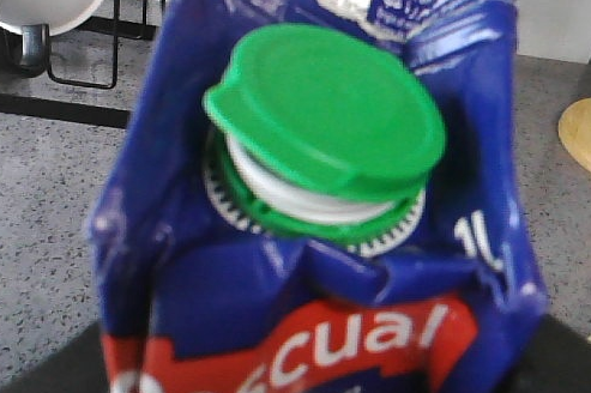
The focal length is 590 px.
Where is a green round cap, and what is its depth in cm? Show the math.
Position in the image: (324, 106)
Edges: (231, 54), (430, 170)
Apparent size = sqrt((430 - 231)**2 + (170 - 54)**2) = 230 px
Physical size ~ 2.8 cm
Depth = focal length * physical size / apparent size = 590 * 2.8 / 230 = 7.2 cm
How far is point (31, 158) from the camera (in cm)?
35.6
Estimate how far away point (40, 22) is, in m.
0.321
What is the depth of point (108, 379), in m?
0.065
